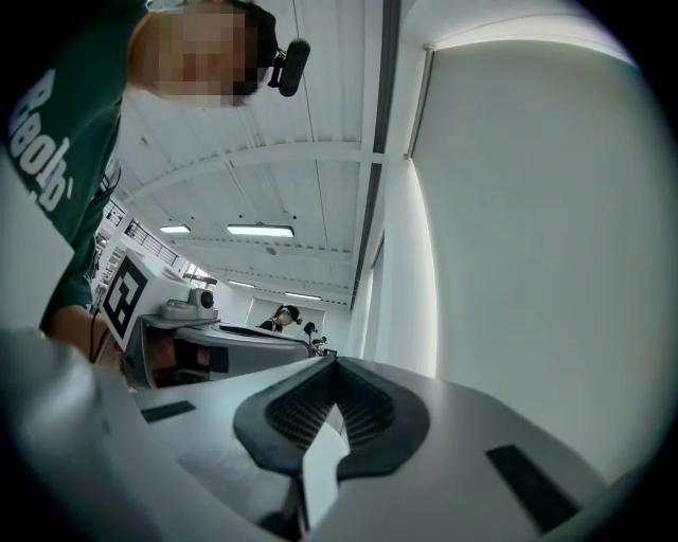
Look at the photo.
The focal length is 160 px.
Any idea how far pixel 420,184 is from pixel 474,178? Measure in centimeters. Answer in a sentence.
A straight line from pixel 420,184 to pixel 474,178 would be 53.8 cm long.
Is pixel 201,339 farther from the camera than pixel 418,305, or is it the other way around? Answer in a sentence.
Comparing pixel 201,339 with pixel 418,305, the object at greater depth is pixel 418,305.
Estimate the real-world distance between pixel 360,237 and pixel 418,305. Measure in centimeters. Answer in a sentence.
The distance separating pixel 360,237 and pixel 418,305 is roughly 173.4 cm.
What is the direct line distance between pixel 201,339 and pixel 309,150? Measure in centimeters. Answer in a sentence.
The actual distance between pixel 201,339 and pixel 309,150 is close to 161.9 cm.
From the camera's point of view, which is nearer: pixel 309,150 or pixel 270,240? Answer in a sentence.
Of pixel 309,150 and pixel 270,240, nearest the camera position is pixel 309,150.
